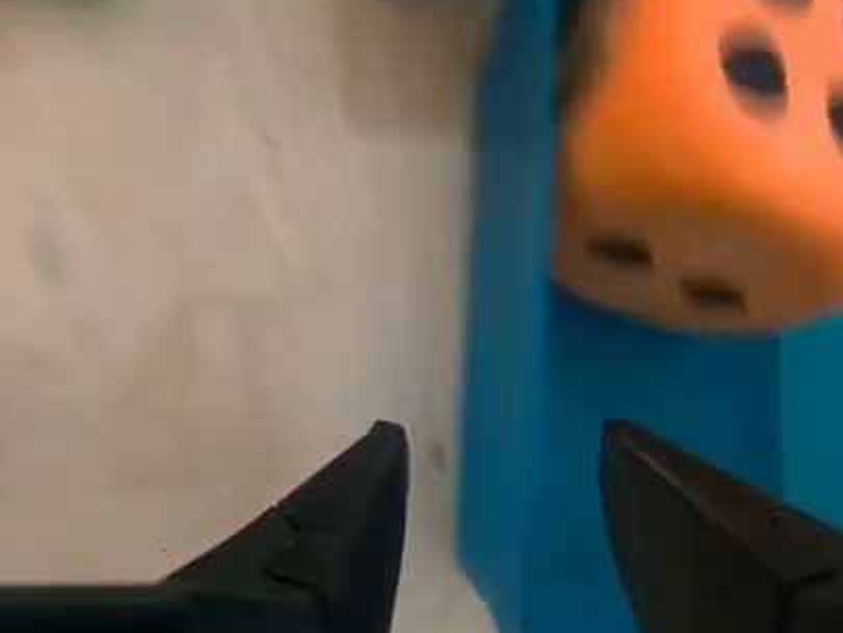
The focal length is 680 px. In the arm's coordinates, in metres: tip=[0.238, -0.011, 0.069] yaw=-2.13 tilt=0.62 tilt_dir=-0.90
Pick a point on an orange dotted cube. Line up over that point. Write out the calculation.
Orange dotted cube: pixel (762, 117)
Going straight down, the gripper lands at: (411, 460)
Offset right in the picture ≈ 0.048 m
Offset up in the picture ≈ 0.059 m
Picture right, in the arm's axes = (cos(yaw), sin(yaw)) = (cos(-2.13), sin(-2.13)) = (-0.531, -0.848)
Picture up, in the arm's axes = (-sin(yaw), cos(yaw)) = (0.848, -0.531)
Move = offset right × picture right + offset up × picture up = 0.048 × (-0.531, -0.848) + 0.059 × (0.848, -0.531) = (0.025, -0.072) m
Target = tip + move = (0.238, -0.011) + (0.025, -0.072) = (0.263, -0.083) m
Length of the move = √(0.025² + (-0.072)²) = 0.076 m
Lined up before the move (within 0.02 m)? 0.076 ≥ 0.02, so no
